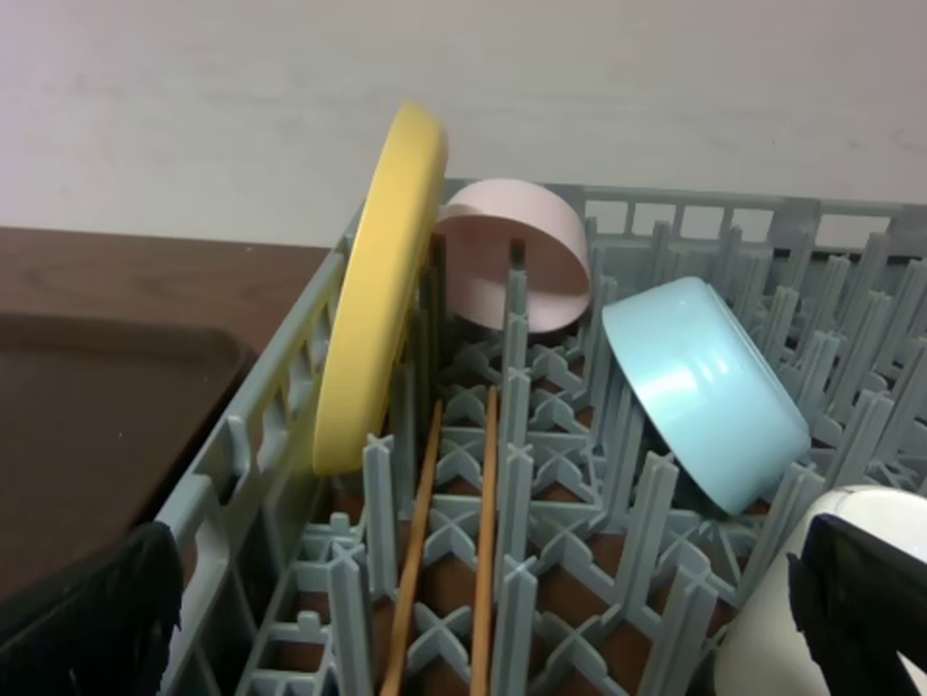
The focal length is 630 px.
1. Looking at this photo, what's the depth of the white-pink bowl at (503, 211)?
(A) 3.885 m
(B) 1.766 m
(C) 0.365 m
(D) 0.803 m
(C) 0.365 m
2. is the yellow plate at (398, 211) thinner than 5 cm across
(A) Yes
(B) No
(A) Yes
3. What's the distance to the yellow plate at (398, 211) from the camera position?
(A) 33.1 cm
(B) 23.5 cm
(B) 23.5 cm
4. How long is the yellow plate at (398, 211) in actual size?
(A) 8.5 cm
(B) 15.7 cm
(B) 15.7 cm
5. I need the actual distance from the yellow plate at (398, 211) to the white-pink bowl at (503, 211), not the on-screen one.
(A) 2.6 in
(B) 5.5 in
(B) 5.5 in
